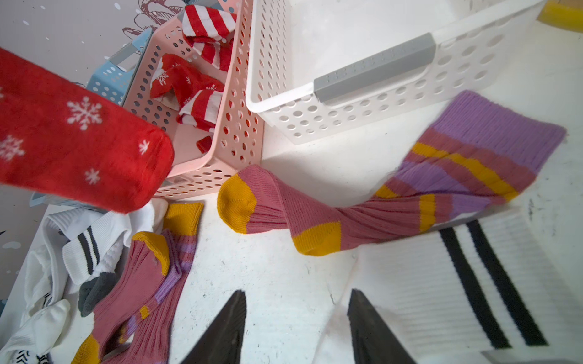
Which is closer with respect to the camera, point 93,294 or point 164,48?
point 93,294

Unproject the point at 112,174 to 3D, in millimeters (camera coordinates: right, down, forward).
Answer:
(-121, -5, 145)

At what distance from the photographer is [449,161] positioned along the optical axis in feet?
0.528

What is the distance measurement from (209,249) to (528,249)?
289 mm

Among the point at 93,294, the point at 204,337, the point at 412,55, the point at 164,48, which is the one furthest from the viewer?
the point at 164,48

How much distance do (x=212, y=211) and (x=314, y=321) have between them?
176mm

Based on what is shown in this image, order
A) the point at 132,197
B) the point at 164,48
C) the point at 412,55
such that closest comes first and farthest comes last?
the point at 412,55, the point at 132,197, the point at 164,48

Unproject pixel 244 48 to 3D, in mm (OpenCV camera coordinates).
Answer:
(-57, -151, 255)

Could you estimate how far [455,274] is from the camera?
0.150 metres

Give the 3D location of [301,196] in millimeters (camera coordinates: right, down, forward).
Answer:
(9, 12, 177)

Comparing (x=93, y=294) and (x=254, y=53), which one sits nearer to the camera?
(x=254, y=53)

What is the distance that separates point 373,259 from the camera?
0.177 metres

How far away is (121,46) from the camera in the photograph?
0.507 metres

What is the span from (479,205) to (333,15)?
0.290 meters

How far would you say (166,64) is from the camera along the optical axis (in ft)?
1.176

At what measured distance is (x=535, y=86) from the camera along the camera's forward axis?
6.57 inches

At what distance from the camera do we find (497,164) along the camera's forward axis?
0.488ft

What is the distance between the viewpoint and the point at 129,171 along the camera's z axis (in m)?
0.151

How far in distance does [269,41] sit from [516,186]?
26.5 cm

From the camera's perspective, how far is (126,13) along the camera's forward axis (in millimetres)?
453

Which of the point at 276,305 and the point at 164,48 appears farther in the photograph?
the point at 164,48

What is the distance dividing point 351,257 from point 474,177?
0.109 metres

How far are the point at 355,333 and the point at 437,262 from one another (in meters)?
0.119
